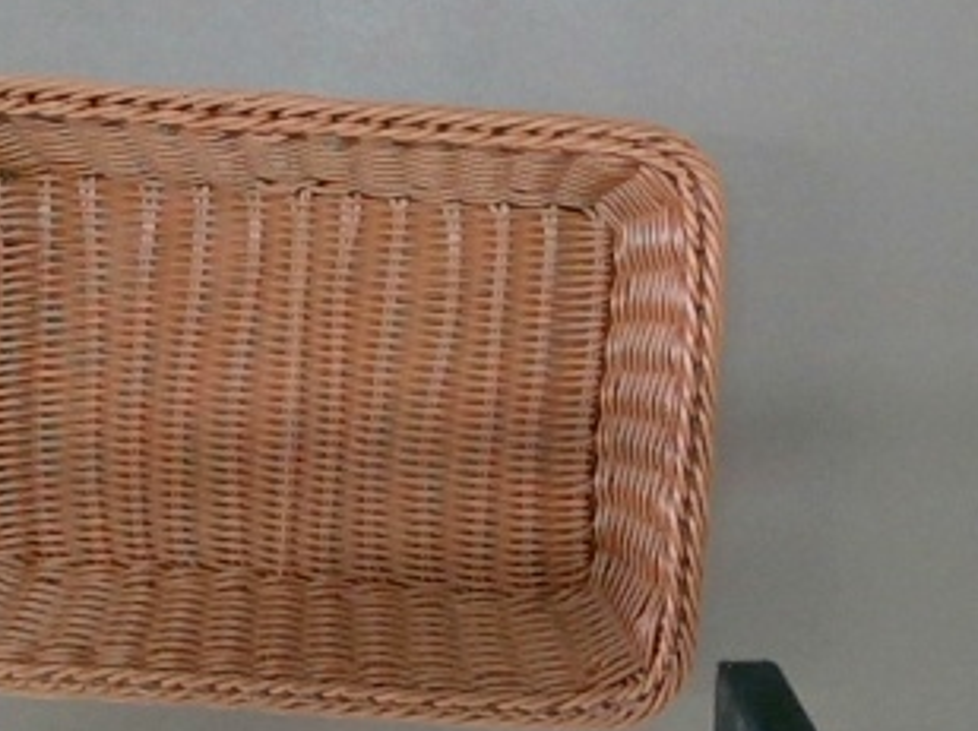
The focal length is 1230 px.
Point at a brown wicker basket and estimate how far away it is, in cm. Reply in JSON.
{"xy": [302, 403], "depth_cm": 54.1}
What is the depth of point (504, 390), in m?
0.541
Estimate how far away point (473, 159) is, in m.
0.498
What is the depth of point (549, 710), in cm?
48.4
